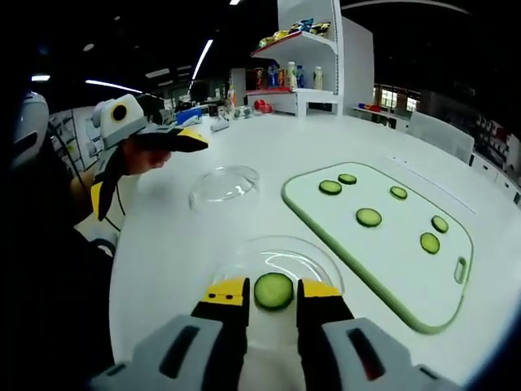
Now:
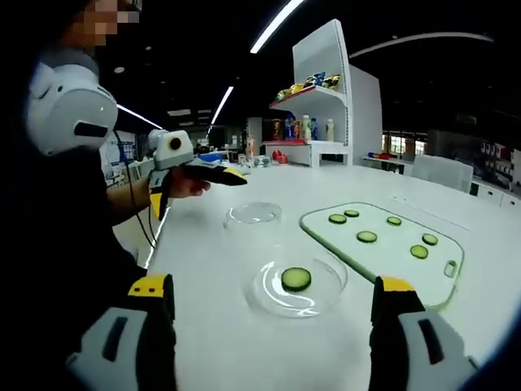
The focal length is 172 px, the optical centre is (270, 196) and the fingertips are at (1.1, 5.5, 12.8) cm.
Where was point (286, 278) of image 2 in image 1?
[261, 292]
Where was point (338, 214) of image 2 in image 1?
[330, 181]
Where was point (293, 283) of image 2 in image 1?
[269, 299]
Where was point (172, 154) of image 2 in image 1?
[118, 126]
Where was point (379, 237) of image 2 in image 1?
[384, 218]
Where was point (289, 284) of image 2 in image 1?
[263, 301]
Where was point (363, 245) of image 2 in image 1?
[364, 231]
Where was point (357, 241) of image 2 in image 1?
[357, 224]
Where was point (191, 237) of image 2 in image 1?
[152, 224]
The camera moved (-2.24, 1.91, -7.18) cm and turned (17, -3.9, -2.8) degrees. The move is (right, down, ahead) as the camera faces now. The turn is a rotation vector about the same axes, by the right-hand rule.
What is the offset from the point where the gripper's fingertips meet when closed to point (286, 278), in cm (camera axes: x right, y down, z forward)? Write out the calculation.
Same point in image 1: (261, 292)
Lens distortion: large, but it has little effect on this depth
Corrected for the turn = (261, 292) rotated by (-17, 3.9, 2.8) degrees = (265, 374)
Disparity in y = 374 - 278 = 96 px
Pixels from centre = 374 - 196 = 178 px
Depth = (focal length · move down - pixels from centre · move ahead) / disparity = (172 · 1.91 - 178 · (-7.18)) / 96 = (328.52 - (-1278.04)) / 96 = 1606.56 / 96 = 16.7 cm
Right of the camera ≈ 1.8 cm
Down from the camera ≈ 8.7 cm
Offset = (right, down, depth) - fingertips = (1.8, 8.7, 16.7) - (1.1, 5.5, 12.8) = (0.7, 3.2, 3.9) cm
Between the fingers? no
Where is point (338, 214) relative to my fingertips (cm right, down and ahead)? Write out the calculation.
Same point in image 1: (330, 181)
Lens distortion: too large to triangulate
Depth by eye ≈ 30.5 cm
Right of the camera ≈ 12.8 cm
Down from the camera ≈ 3.4 cm
Offset = (right, down, depth) - fingertips = (12.8, 3.4, 30.5) - (1.1, 5.5, 12.8) = (11.7, -2.1, 17.7) cm
Between the fingers? no
